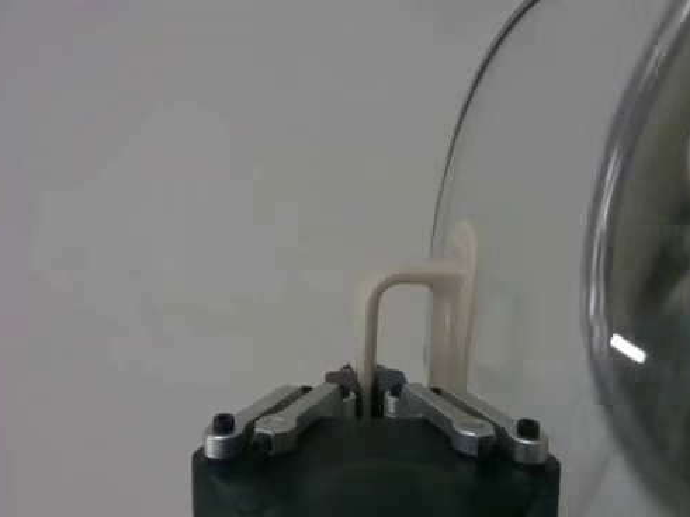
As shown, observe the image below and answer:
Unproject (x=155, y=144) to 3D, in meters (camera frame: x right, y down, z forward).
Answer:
(-0.220, -0.132, 0.534)

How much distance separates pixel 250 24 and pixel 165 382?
44.4cm

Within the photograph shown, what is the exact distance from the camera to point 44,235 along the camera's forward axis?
22.05 inches

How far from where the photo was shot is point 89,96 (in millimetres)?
540

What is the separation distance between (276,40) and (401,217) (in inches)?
9.34

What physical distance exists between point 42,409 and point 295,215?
44.0cm

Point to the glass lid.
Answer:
[680,252]

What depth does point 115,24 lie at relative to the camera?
527 millimetres

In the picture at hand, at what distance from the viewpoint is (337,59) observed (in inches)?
19.73

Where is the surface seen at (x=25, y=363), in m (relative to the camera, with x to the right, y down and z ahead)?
(-0.420, 0.138, 0.602)

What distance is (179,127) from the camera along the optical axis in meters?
0.529

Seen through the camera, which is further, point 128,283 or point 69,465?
point 69,465

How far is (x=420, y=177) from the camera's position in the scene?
0.510m

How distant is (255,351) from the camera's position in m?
0.568

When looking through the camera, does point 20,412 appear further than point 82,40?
Yes

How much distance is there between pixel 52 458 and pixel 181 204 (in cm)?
41.3

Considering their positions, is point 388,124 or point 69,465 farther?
point 69,465

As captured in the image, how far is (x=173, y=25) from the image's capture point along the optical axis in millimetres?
517
